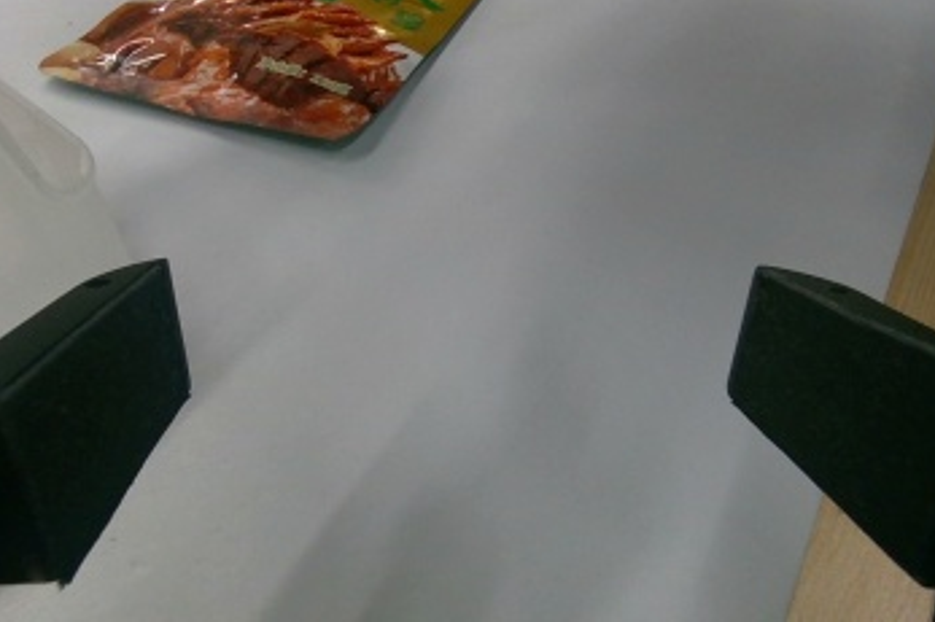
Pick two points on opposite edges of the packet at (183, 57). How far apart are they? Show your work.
Physical size ≈ 17.3 cm
Edge pixels: (47, 57), (424, 57)
Size in pixels = 424 − 47 = 377 px
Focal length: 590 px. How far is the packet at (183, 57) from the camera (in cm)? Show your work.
Depth = focal length × physical size ÷ size in pixels = 590 × 17.3 ÷ 377 = 27.1 cm
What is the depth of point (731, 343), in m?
0.171
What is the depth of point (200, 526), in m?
0.141
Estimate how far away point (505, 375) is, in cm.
16.6
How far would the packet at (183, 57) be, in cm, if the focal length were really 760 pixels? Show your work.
Depth = focal length × physical size ÷ size in pixels = 760 × 17.3 ÷ 377 = 34.9 cm
